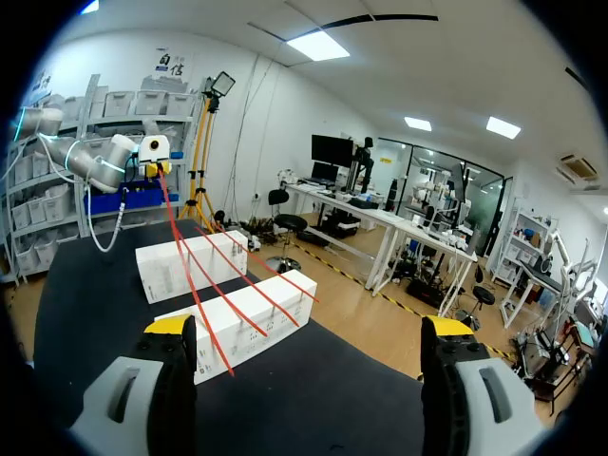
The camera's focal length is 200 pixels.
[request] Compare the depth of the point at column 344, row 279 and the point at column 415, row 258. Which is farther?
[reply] Farther: the point at column 415, row 258
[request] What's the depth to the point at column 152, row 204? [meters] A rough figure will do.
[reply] Somewhere near 1.4m.
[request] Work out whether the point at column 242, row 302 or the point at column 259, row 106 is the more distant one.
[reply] The point at column 259, row 106, I'd say.
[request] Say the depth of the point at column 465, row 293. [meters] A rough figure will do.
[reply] 2.1m.
